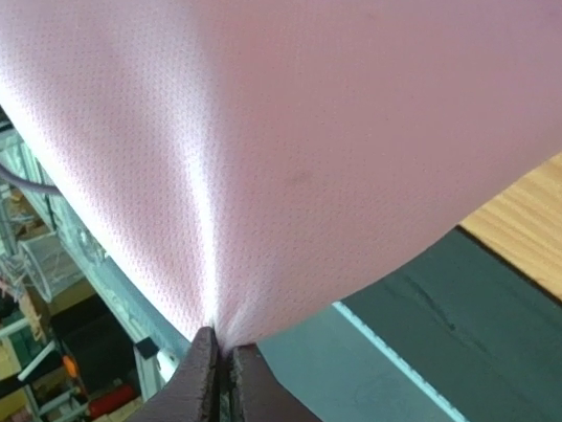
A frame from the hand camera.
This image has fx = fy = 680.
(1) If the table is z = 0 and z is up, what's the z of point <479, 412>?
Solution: 0.0 in.
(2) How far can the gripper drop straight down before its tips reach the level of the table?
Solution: 7.0 in.
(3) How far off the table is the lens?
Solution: 9.1 in.
